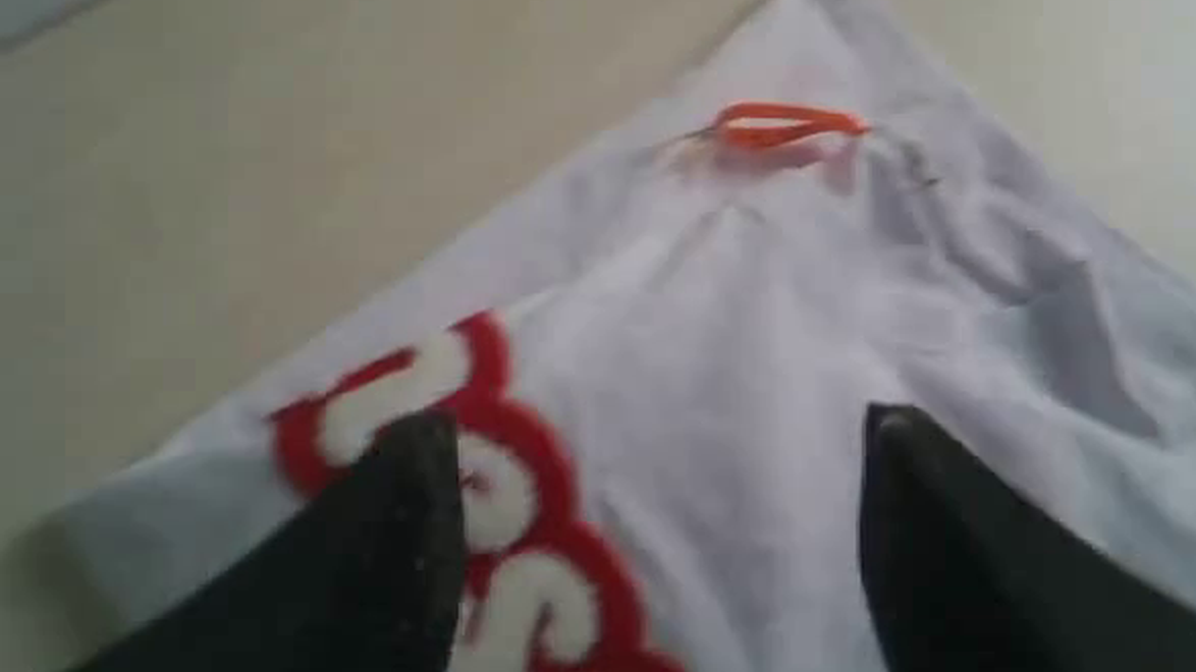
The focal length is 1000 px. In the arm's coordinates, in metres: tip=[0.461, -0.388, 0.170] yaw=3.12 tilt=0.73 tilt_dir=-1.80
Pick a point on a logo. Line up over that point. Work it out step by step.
Logo: at (536, 554)
Spot straight below the gripper: (539, 543)
Offset right in the image ≈ -0.001 m
Offset up in the image ≈ -0.003 m
Image right, in the arm's axes = (cos(yaw), sin(yaw)) = (cos(3.12), sin(3.12)) = (-1.000, 0.022)
Image up, in the arm's axes = (-sin(yaw), cos(yaw)) = (-0.022, -1.000)
Move = offset right × image right + offset up × image up = -0.001 × (-1.000, 0.022) + (-0.003) × (-0.022, -1.000) = (0.001, 0.003) m
Target = tip + move = (0.461, -0.388) + (0.001, 0.003) = (0.462, -0.385) m
Length of the move = √(0.001² + 0.003²) = 0.003 m
Lined up before moving (within 0.02 m)? 0.003 < 0.02, so yes
